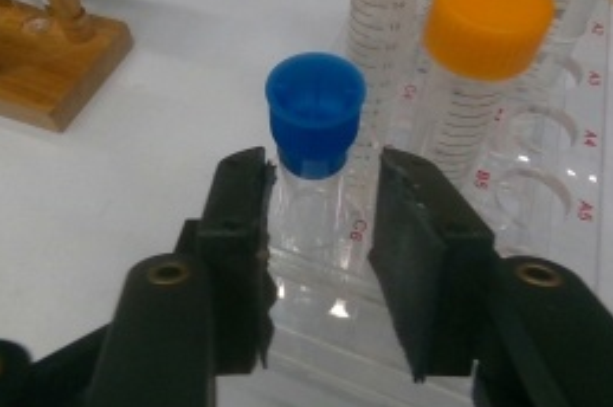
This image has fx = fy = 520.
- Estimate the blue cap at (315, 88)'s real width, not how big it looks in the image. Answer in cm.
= 1.2
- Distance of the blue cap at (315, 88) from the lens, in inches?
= 2.8
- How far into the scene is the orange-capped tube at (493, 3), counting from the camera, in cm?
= 8.9
